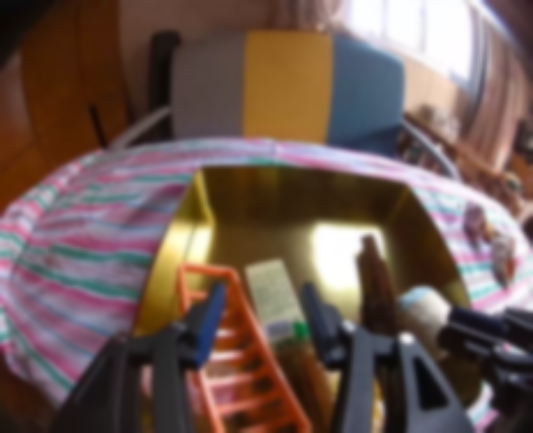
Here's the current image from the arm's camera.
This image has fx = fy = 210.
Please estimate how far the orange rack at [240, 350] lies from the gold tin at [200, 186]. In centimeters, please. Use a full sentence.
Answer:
Between the orange rack at [240, 350] and the gold tin at [200, 186], the distance is 17.9 cm.
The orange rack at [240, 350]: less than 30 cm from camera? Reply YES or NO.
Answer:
YES
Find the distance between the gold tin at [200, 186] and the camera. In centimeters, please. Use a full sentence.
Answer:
The gold tin at [200, 186] is at a depth of 22.9 cm.
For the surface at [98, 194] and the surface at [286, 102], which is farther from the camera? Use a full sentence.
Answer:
Seen from the camera, of the surface at [98, 194] and the surface at [286, 102] the further one is the surface at [286, 102].
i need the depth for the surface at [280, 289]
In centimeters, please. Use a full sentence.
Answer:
Judging by eye, the surface at [280, 289] is 14.2 cm from the camera.
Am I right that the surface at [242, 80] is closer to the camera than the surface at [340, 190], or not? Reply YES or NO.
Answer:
NO
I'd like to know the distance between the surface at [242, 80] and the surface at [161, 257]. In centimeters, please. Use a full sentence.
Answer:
The direct distance between the surface at [242, 80] and the surface at [161, 257] works out to 86.9 cm.
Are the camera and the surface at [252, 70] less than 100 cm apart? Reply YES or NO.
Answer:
YES
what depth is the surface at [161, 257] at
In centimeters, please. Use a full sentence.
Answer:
From where the picture was taken, the surface at [161, 257] is about 14.7 cm away.
